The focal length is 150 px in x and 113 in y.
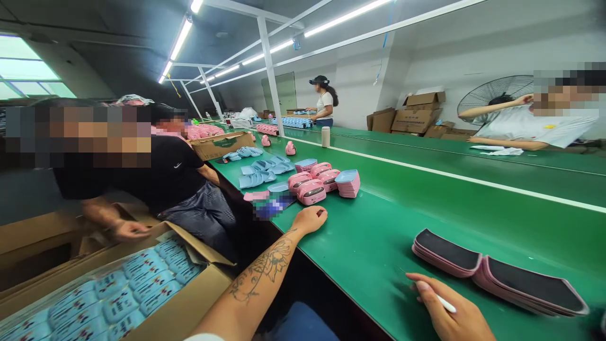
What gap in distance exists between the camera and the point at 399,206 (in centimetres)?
56.4

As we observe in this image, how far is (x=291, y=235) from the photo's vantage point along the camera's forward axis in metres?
0.415

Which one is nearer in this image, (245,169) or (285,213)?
(285,213)

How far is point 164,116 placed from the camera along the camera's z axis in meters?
1.122

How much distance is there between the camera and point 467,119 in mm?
1160

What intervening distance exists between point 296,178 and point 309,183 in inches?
2.53

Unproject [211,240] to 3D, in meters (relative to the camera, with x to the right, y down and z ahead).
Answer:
(-0.466, 0.475, 0.762)

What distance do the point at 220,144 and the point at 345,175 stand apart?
920mm

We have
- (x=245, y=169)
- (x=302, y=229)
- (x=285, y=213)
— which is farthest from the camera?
(x=245, y=169)

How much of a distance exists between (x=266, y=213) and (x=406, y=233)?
459 mm

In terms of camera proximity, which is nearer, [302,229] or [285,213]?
[302,229]

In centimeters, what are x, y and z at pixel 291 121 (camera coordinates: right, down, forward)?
(-14.8, -86.1, 193.9)

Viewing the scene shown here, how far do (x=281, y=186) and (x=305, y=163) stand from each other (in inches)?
7.39

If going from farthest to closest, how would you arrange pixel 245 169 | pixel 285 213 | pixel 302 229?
pixel 245 169 > pixel 285 213 > pixel 302 229

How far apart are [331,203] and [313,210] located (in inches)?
5.20

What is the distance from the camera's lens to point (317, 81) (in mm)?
1776

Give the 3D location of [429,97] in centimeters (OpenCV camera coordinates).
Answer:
(181.9, -139.2, 213.9)

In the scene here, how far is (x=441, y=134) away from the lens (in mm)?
2497

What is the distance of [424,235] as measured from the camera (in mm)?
387

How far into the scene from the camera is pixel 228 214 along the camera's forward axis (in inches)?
33.00

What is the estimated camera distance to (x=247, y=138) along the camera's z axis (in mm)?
1146

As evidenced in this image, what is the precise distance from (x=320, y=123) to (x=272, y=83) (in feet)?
3.279
